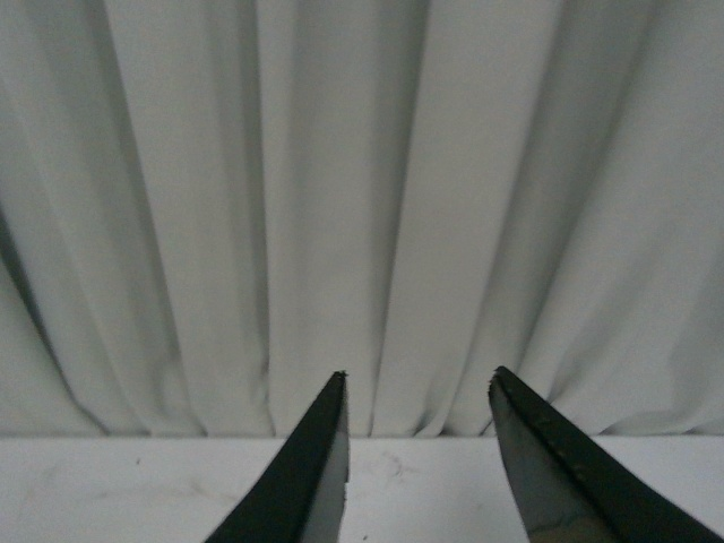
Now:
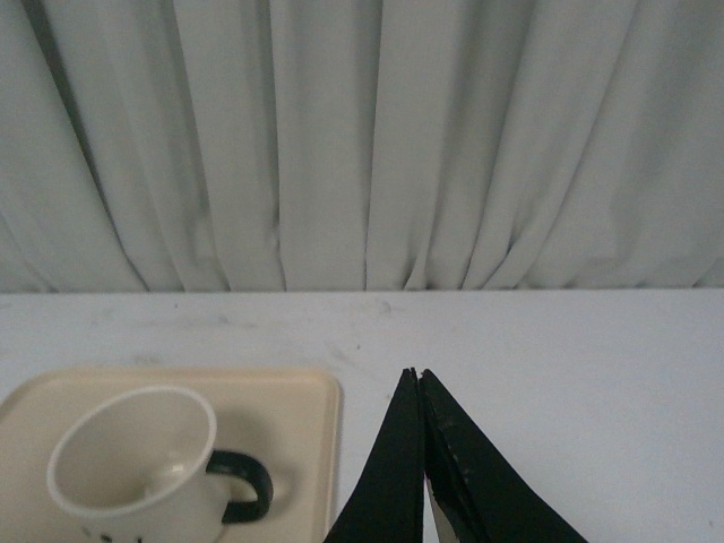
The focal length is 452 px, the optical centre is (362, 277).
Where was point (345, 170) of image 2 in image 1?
[353, 322]
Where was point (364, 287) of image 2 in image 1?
[369, 434]
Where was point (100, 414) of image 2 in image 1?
out of view
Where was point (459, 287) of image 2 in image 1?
[481, 434]
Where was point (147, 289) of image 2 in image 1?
[105, 432]
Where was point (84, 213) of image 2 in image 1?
[21, 361]
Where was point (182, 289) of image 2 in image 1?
[148, 433]
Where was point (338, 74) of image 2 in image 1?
[349, 220]
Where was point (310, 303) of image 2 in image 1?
hidden
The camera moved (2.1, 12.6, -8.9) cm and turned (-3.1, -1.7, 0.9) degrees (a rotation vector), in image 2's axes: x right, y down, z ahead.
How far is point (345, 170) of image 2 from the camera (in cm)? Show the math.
In image 1: (353, 322)
Lens distortion: small
Corrected for the turn = (353, 322) rotated by (3.1, 1.7, -0.9) degrees = (367, 297)
Shift in y = 297 - 170 = 127 px
Pixels from centre = 297 - 277 = 20 px
Depth = (focal length * move down - pixels from centre * move ahead) / shift = (452 * 12.6 - 20 * (-8.9)) / 127 = (5695.2 - (-178)) / 127 = 5873.2 / 127 = 46.2 cm
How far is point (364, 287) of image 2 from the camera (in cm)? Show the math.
In image 1: (369, 434)
Lens distortion: small
Corrected for the turn = (369, 434) rotated by (3.1, 1.7, -0.9) degrees = (384, 407)
Shift in y = 407 - 287 = 120 px
Pixels from centre = 407 - 277 = 130 px
Depth = (focal length * move down - pixels from centre * move ahead) / shift = (452 * 12.6 - 130 * (-8.9)) / 120 = (5695.2 - (-1157)) / 120 = 6852.2 / 120 = 57.1 cm
